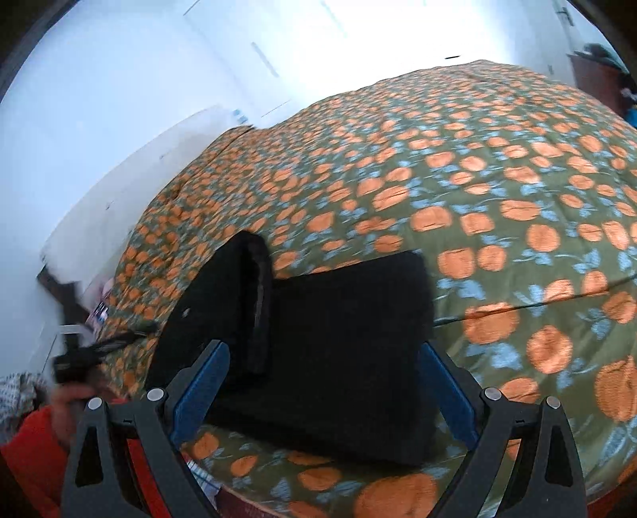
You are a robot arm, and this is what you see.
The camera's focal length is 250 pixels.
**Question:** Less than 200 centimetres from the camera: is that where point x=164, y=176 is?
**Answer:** yes

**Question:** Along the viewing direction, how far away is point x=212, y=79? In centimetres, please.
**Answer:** approx. 153.5 centimetres

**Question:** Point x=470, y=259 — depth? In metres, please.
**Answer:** approx. 0.217 metres

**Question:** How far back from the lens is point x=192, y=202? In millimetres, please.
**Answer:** approx. 949 millimetres

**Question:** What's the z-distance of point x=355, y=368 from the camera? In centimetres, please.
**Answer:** approx. 20.0 centimetres

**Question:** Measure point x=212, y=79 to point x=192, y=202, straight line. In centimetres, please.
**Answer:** approx. 162.0 centimetres

